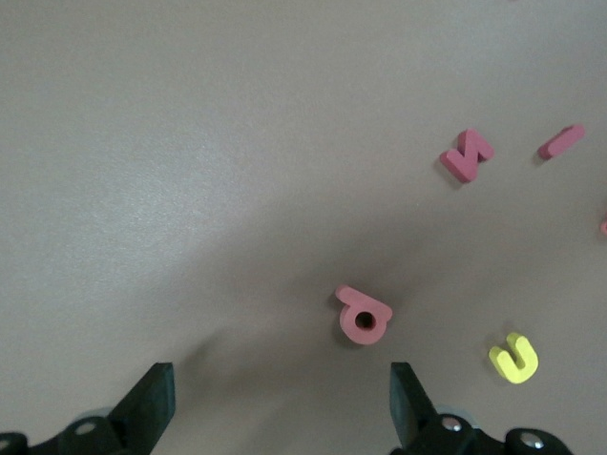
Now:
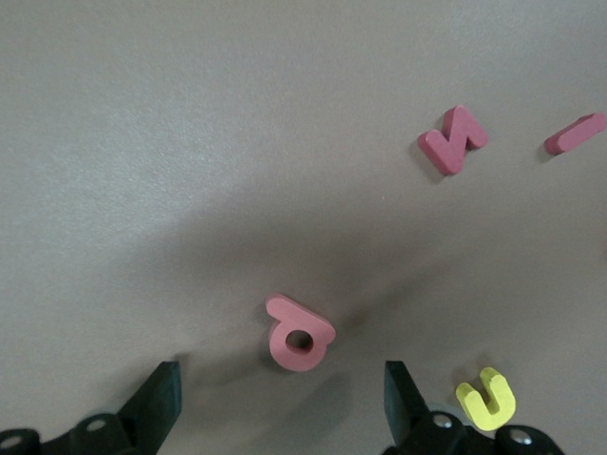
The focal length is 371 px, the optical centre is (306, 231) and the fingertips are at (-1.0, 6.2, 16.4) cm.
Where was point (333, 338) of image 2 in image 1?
[391, 316]
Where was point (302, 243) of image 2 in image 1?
[359, 244]
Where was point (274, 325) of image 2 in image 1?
[344, 308]
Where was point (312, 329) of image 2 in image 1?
[374, 310]
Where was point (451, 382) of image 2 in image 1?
[485, 346]
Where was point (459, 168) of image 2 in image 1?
[474, 176]
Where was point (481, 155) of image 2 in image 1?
[490, 165]
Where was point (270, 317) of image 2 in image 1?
[341, 302]
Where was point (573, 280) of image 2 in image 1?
[572, 258]
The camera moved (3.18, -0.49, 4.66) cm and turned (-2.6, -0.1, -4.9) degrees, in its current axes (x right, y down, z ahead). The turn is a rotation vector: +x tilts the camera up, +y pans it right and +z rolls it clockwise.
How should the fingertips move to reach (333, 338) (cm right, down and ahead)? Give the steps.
Match in image 1: (391, 316)
Lens distortion: small
Without the rotation = (391, 316) rotated by (2.6, 0.1, 4.9) degrees = (384, 305)
Shift in x = 384 − 333 = 51 px
Pixels from centre = 384 − 306 = 78 px
Depth = (focal length × move right − pixels from centre × move ahead) / shift = (371 × 3.18 − 78 × 4.66) / 51 = (1179.78 − 363.48) / 51 = 816.3 / 51 = 16.0 cm
Right of the camera = (x − centre x) × depth / focal length = (333 − 306) × 16.0 / 371 = 1.2 cm
Down from the camera = (y − centre y) × depth / focal length = (338 − 231) × 16.0 / 371 = 4.6 cm
Offset = (right, down, depth) − fingertips = (1.2, 4.6, 16.0) − (-1.0, 6.2, 16.4) = (2.2, -1.6, -0.4) cm
Is that point where the fingertips would close? maybe
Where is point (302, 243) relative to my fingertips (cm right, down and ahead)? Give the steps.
Match in image 1: (359, 244)
Lens distortion: small
Without the rotation = (359, 244) rotated by (2.6, 0.1, 4.9) degrees = (359, 232)
Shift in x = 359 − 302 = 57 px
Pixels from centre = 359 − 306 = 53 px
Depth = (focal length × move right − pixels from centre × move ahead) / shift = (371 × 3.18 − 53 × 4.66) / 57 = (1179.78 − 246.98) / 57 = 932.8 / 57 = 16.4 cm
Right of the camera = (x − centre x) × depth / focal length = (302 − 306) × 16.4 / 371 = -0.2 cm
Down from the camera = (y − centre y) × depth / focal length = (243 − 231) × 16.4 / 371 = 0.5 cm
Offset = (right, down, depth) − fingertips = (-0.2, 0.5, 16.4) − (-1.0, 6.2, 16.4) = (0.8, -5.7, 0.0) cm
Is that point where the fingertips would close? no
